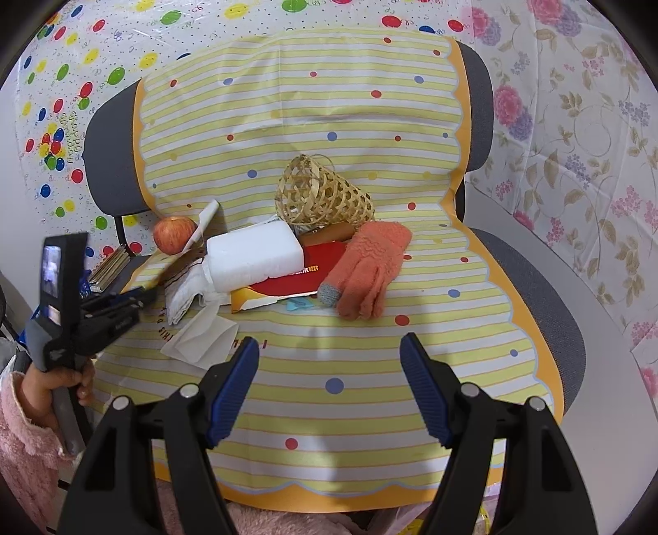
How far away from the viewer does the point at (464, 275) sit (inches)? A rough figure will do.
11 inches

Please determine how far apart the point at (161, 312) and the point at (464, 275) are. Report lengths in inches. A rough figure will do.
15 inches

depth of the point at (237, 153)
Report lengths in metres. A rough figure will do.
0.33 metres

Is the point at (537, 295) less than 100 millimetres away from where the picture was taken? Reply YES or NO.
NO

